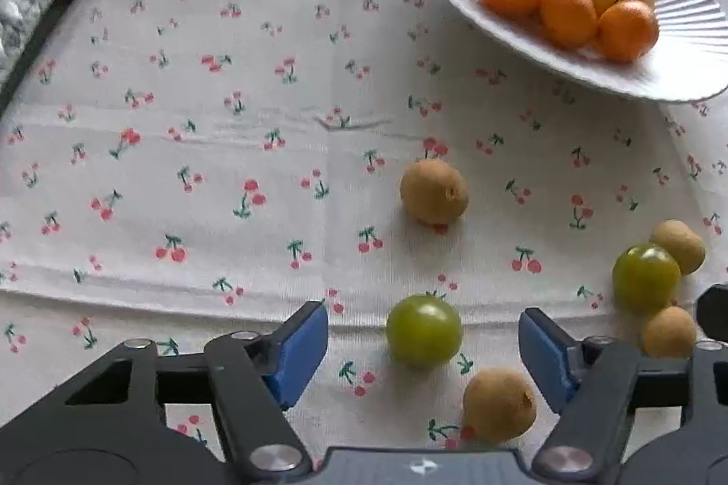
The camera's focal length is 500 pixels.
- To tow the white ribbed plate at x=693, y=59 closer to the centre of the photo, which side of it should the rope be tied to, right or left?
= left
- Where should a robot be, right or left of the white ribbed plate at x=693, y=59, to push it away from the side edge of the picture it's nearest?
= right
